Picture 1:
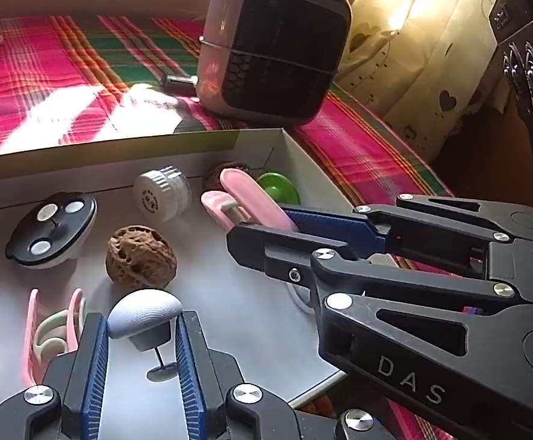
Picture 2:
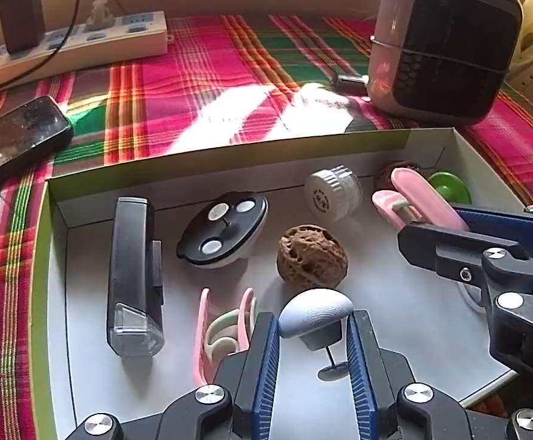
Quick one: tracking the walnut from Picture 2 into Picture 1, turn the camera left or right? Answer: left
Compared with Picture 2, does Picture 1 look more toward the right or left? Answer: right
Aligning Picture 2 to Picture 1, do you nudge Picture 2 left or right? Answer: left
